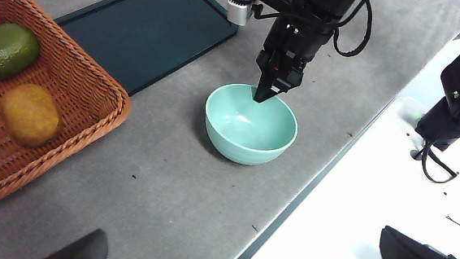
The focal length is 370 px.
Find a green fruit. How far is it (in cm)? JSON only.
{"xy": [8, 46], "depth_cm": 42.7}
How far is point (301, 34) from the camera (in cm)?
40.8
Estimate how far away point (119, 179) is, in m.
0.438
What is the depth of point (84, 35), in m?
0.530
